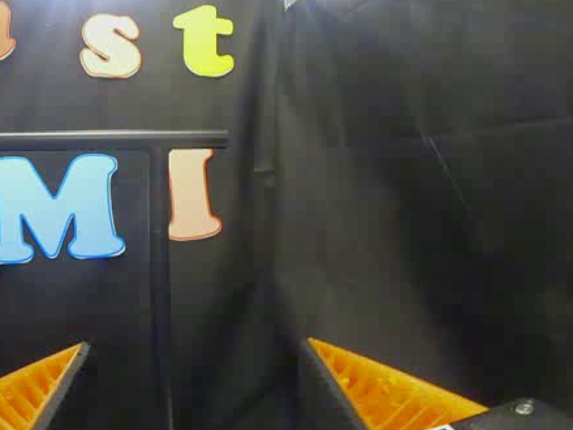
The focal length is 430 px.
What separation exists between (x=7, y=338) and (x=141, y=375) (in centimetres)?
42.8

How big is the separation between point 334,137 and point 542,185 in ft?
2.04

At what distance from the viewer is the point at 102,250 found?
1066 millimetres

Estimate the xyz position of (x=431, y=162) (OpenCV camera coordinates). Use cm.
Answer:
(29.8, -11.0, 80.4)

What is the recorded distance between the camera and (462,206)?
0.74 m

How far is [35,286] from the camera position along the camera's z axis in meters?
0.97

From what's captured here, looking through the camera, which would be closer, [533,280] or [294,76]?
[533,280]

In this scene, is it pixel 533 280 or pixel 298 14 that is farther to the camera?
pixel 298 14

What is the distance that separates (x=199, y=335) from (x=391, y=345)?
629mm

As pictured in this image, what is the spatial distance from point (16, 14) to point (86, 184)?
2.149 feet

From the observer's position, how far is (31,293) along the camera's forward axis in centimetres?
96.0

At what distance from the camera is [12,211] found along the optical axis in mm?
931

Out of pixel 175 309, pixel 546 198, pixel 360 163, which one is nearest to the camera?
pixel 546 198

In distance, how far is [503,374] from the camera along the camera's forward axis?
63.8 centimetres

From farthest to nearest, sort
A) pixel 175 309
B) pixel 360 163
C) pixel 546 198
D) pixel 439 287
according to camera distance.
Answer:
1. pixel 175 309
2. pixel 360 163
3. pixel 439 287
4. pixel 546 198

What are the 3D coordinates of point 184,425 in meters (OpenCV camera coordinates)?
(-0.310, 0.870, 1.290)

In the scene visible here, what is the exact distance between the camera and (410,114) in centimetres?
84.4

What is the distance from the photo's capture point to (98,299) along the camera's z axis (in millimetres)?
1065

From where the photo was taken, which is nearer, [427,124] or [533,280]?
[533,280]

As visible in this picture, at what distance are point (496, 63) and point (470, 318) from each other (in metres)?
0.52

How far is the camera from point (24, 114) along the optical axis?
3.169 feet

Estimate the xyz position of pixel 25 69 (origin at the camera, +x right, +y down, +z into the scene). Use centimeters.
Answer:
(-74.3, -46.6, 95.2)

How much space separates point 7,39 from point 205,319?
45.62 inches
